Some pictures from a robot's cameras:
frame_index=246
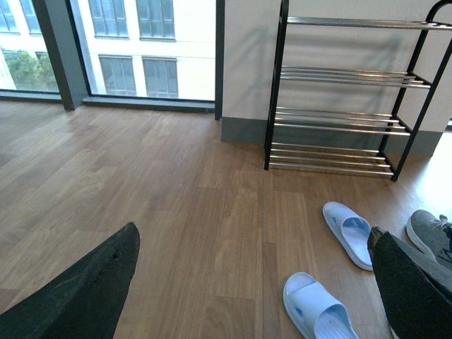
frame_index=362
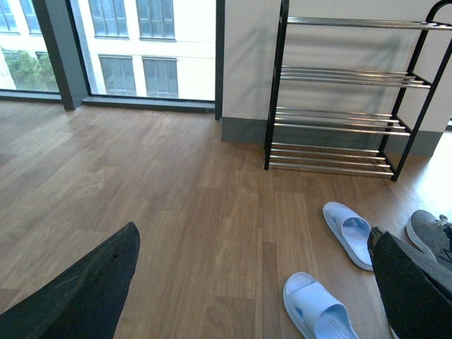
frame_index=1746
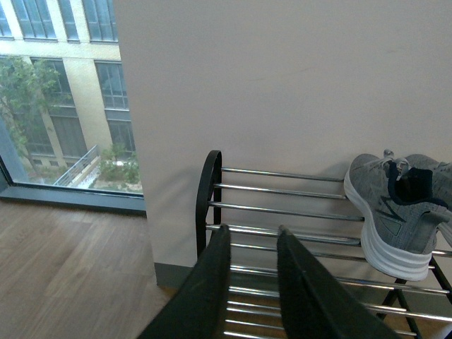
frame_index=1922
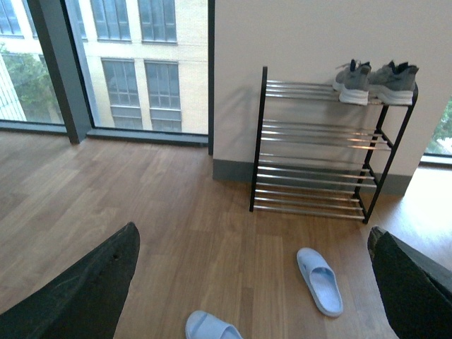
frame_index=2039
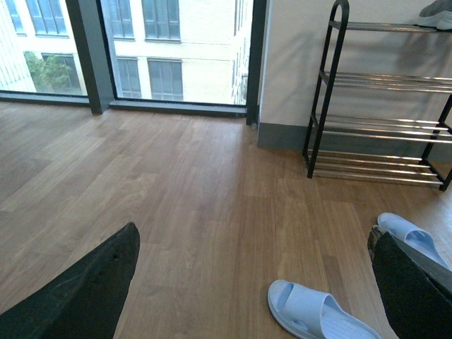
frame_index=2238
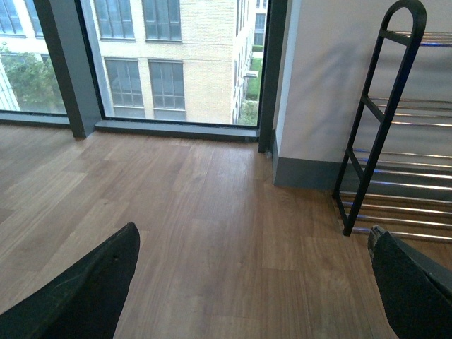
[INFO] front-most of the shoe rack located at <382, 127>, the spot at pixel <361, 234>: The shoe rack located at <382, 127>
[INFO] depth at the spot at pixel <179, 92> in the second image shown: 1.900 metres
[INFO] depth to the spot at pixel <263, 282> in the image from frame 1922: 0.876 metres
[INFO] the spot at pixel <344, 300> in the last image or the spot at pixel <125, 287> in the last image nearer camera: The spot at pixel <125, 287> in the last image
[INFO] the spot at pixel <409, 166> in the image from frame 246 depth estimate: 1.122 metres
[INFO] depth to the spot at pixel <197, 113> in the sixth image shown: 1.345 metres
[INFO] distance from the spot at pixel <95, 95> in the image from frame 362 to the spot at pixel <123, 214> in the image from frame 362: 1.307 metres
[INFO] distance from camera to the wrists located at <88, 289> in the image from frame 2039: 0.069 metres
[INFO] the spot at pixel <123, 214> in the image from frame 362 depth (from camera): 0.863 metres
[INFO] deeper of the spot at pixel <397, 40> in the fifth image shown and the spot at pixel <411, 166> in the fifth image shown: The spot at pixel <411, 166> in the fifth image shown
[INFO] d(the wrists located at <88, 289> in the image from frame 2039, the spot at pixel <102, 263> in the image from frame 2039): 0.008 metres
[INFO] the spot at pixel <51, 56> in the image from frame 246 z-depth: 1.591 metres
